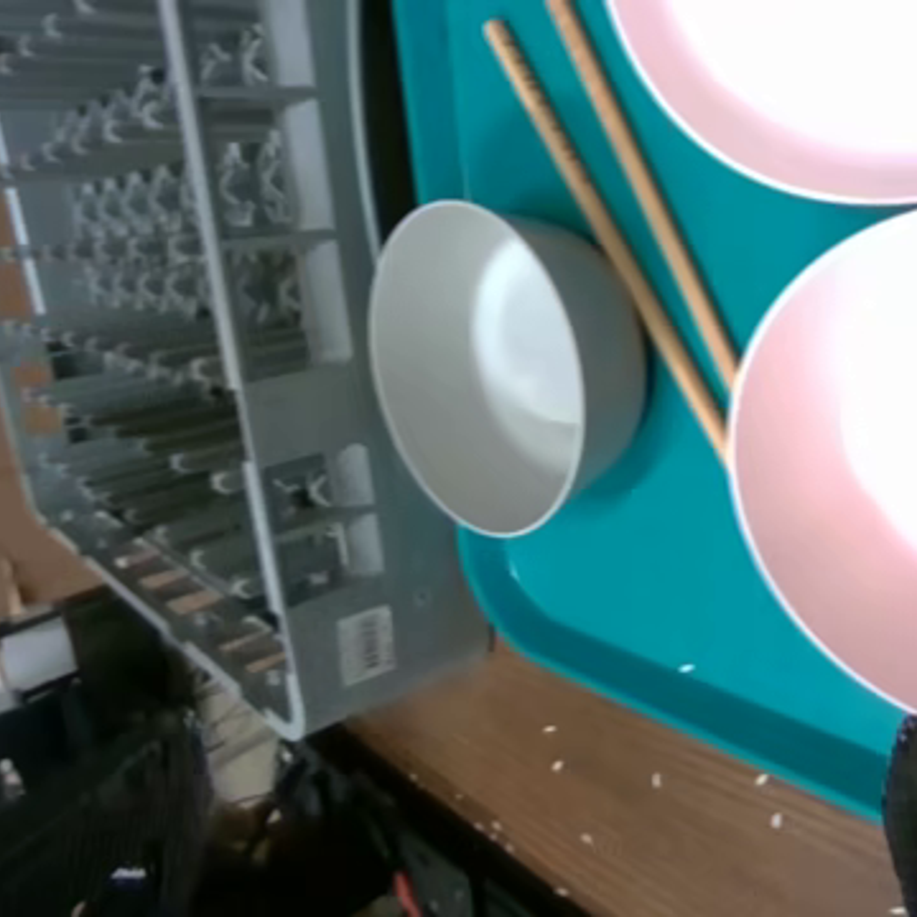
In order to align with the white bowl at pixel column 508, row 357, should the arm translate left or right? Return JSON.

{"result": "left"}

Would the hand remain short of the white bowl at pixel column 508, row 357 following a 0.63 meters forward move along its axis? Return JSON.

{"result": false}

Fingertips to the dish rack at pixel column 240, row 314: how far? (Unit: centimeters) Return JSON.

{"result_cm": 26.1}

